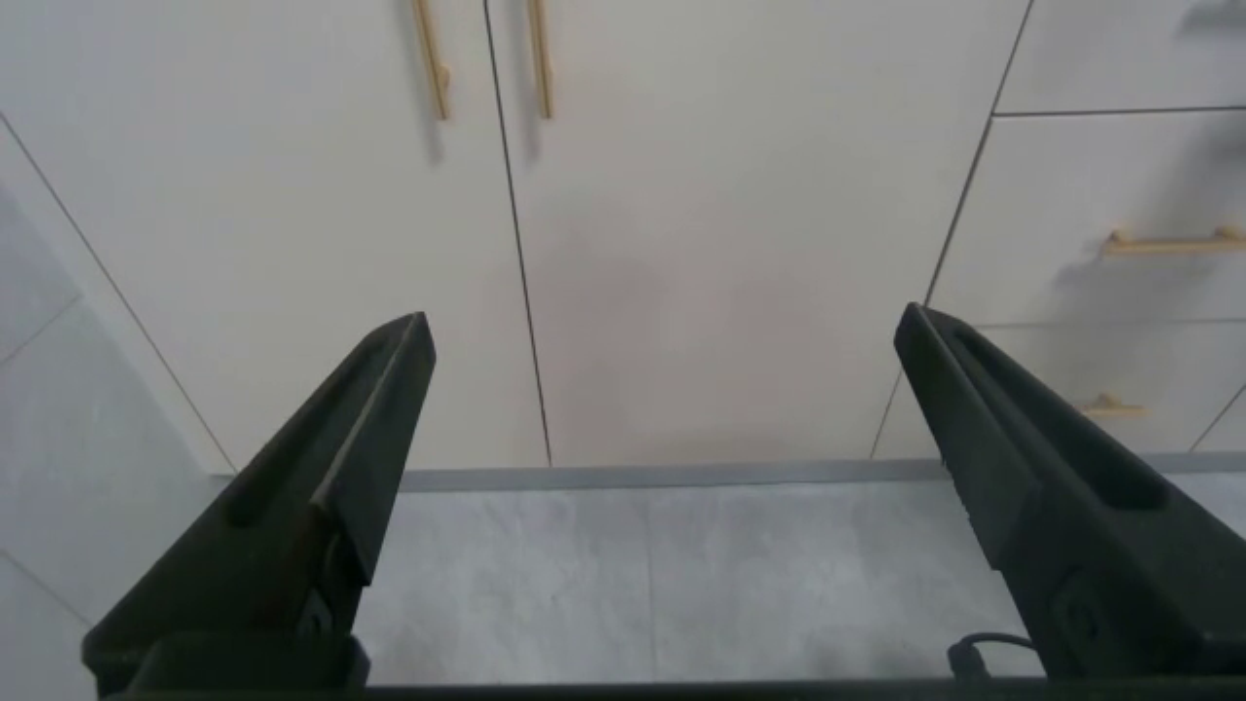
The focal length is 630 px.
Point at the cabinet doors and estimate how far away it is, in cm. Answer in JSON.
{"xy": [740, 232], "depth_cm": 56.9}
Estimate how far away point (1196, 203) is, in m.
0.567
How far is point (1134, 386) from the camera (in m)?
0.718
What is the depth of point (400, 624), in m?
0.730
